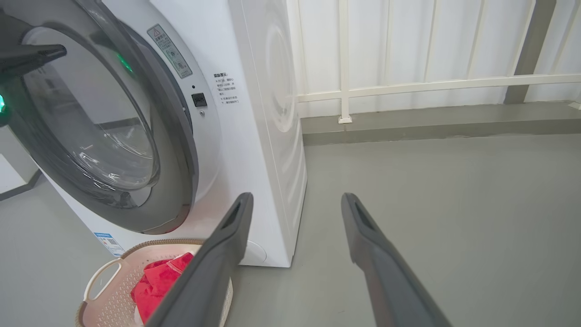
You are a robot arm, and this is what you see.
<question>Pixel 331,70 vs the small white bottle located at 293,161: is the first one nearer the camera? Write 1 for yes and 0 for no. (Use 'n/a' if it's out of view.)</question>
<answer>n/a</answer>
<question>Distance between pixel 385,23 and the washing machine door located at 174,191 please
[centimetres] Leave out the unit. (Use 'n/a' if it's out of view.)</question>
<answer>104.6</answer>
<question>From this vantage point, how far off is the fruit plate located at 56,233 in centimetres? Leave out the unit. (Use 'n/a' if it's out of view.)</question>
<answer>n/a</answer>
